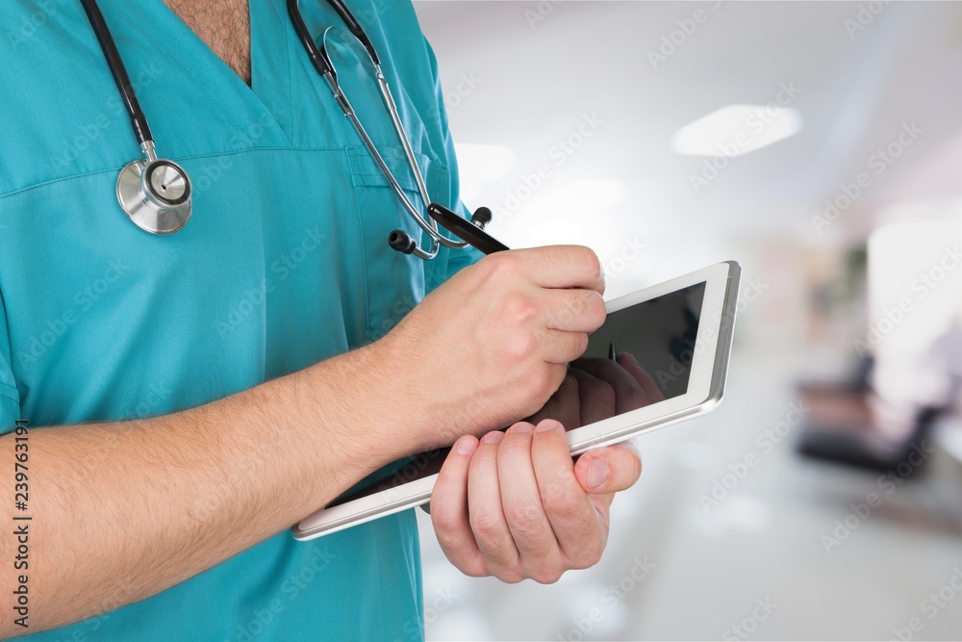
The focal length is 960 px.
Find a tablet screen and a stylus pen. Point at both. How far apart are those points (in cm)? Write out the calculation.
Tablet screen: at (627, 334), depth ≈ 52.6 cm
Stylus pen: at (467, 228), depth ≈ 51.8 cm
Gap in the image plane ≈ 10.5 cm
Depth gap = 52.6 − 51.8 = 0.8 cm
Distance = √(gap in the image plane² + depth gap²) = √(10.5² + 0.8²) = 10.5 cm
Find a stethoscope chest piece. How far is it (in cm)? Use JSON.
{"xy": [155, 194], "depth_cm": 42.6}
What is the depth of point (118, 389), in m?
0.443
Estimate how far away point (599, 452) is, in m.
0.433
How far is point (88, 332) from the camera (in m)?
0.432
